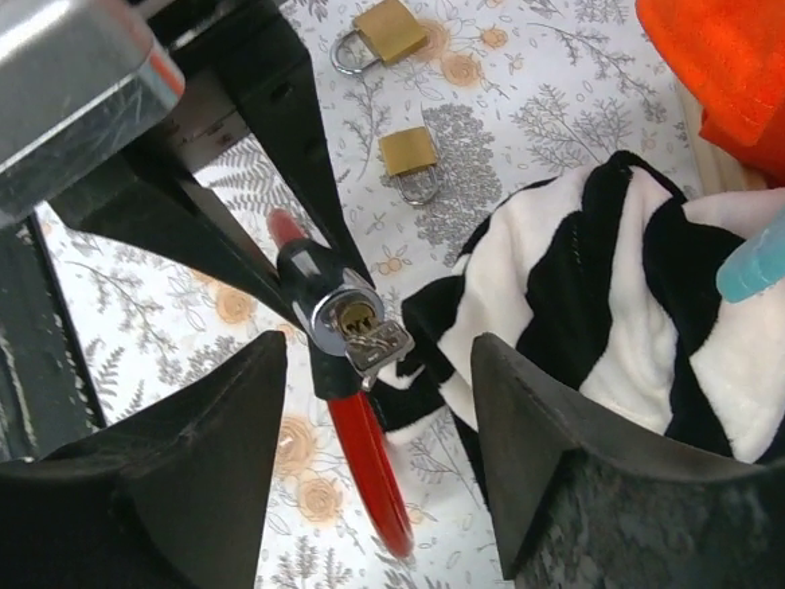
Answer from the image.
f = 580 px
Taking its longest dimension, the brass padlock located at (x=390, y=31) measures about 7.2 centimetres.
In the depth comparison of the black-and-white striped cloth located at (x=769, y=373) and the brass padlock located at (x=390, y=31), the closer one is the black-and-white striped cloth.
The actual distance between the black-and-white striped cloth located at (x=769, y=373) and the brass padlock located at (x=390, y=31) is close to 34.5 centimetres.
